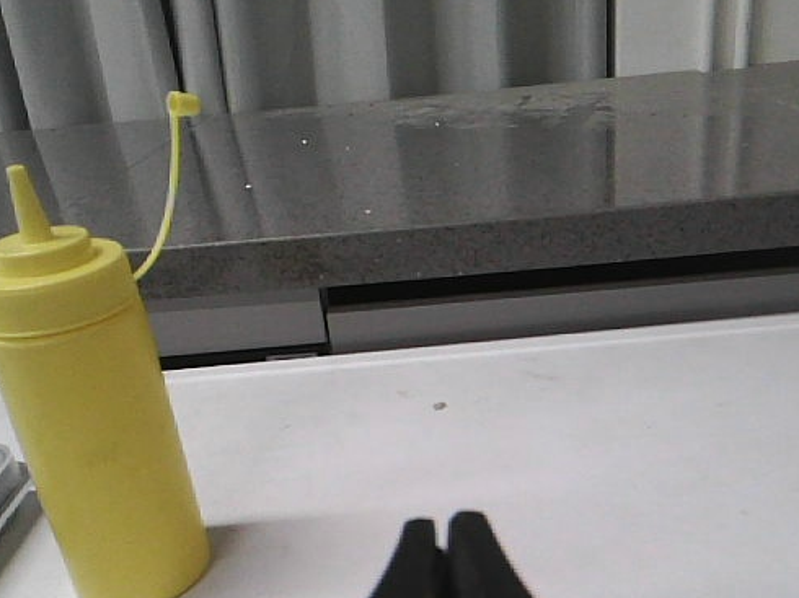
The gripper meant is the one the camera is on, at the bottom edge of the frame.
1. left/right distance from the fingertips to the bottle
Left 149 mm
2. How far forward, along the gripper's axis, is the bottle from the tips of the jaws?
Roughly 193 mm
